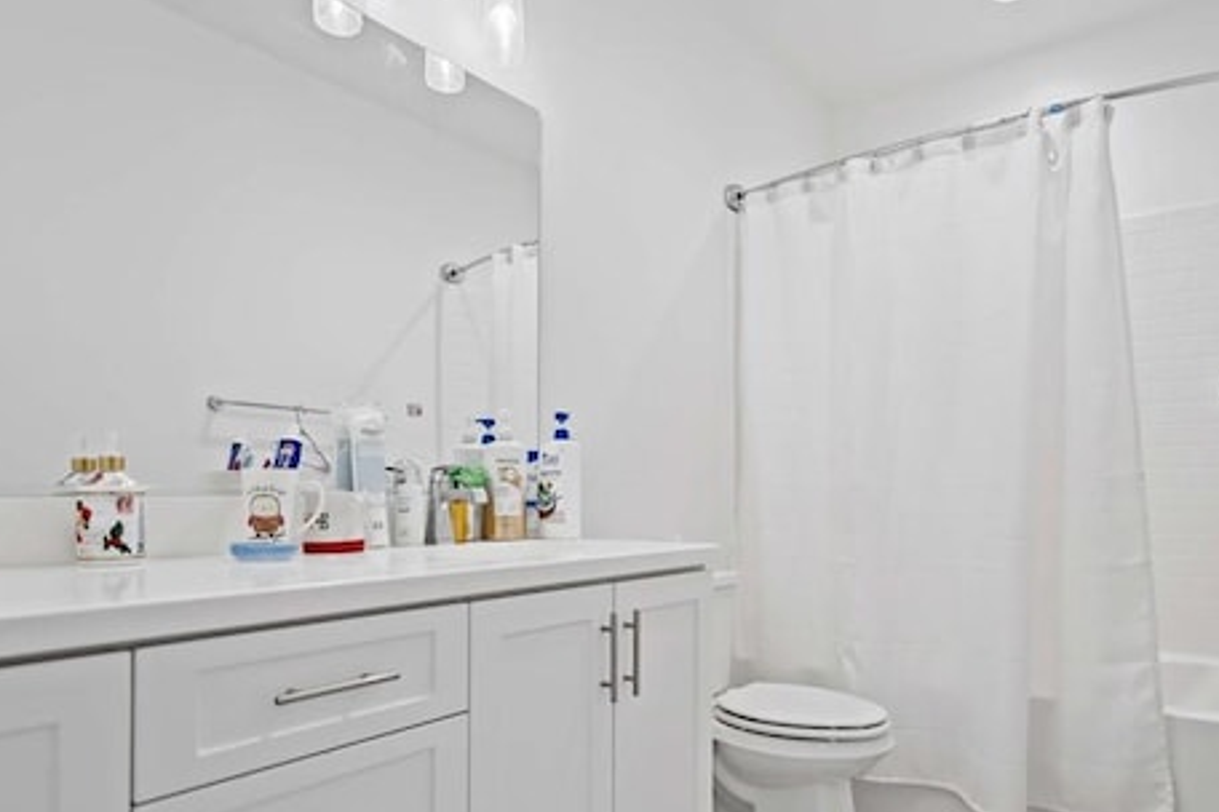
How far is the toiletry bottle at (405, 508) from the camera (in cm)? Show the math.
Edges: (407, 460), (407, 546)
Actual span ≈ 16.7 cm
Span in the image = 546 - 460 = 86 px
Focal length ≈ 800 px
Distance = focal length * actual span / span in the image = 800 * 16.7 / 86 = 155.3 cm
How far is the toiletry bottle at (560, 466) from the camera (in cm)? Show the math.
Edges: (560, 409), (560, 537)
Actual span ≈ 28.6 cm
Span in the image = 537 - 409 = 128 px
Distance = focal length * actual span / span in the image = 800 * 28.6 / 128 = 178.8 cm
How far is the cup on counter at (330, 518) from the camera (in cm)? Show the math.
Edges: (303, 539), (366, 539)
Actual span ≈ 10.7 cm
Span in the image = 366 - 303 = 63 px
Distance = focal length * actual span / span in the image = 800 * 10.7 / 63 = 135.9 cm
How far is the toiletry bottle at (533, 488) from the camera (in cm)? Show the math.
Edges: (533, 449), (533, 538)
Actual span ≈ 19.7 cm
Span in the image = 538 - 449 = 89 px
Distance = focal length * actual span / span in the image = 800 * 19.7 / 89 = 177.1 cm
